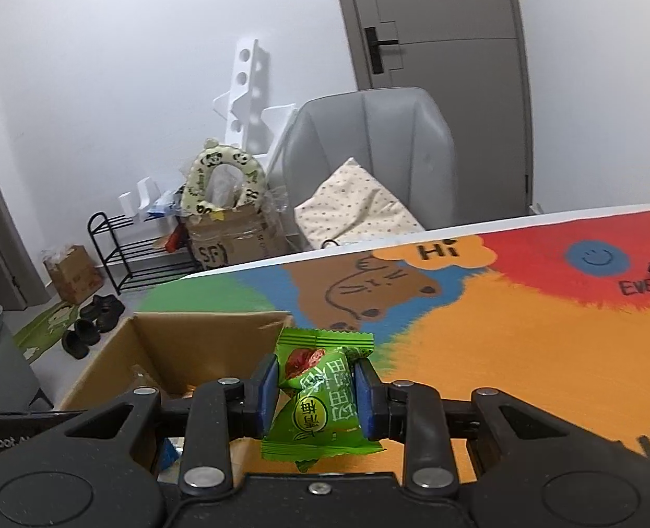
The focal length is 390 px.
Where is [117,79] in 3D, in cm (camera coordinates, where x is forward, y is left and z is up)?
(173.7, 112.0, 100.8)

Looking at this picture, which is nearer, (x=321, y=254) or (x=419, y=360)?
(x=419, y=360)

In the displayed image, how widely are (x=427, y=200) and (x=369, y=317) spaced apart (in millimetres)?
674

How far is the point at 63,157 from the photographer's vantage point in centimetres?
195.7

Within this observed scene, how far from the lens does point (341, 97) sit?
3.542ft

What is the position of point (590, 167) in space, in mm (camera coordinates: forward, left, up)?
(1251, -1045, 383)

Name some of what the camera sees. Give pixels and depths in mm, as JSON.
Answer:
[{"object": "box", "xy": [184, 345], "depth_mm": 316}, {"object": "green packet", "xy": [319, 392], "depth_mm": 126}, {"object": "table", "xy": [544, 345], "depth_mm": 326}]

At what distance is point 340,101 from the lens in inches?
42.33

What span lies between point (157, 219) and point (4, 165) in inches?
50.31

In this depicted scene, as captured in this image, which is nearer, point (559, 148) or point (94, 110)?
point (559, 148)

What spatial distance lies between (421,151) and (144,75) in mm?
1575

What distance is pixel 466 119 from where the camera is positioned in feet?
5.89

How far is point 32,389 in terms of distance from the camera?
4.334 ft

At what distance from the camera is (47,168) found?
199.3 cm

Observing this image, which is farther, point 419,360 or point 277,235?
point 277,235

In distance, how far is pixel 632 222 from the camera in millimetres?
472

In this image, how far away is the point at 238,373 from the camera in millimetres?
319

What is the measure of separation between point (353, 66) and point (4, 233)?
8.183 feet
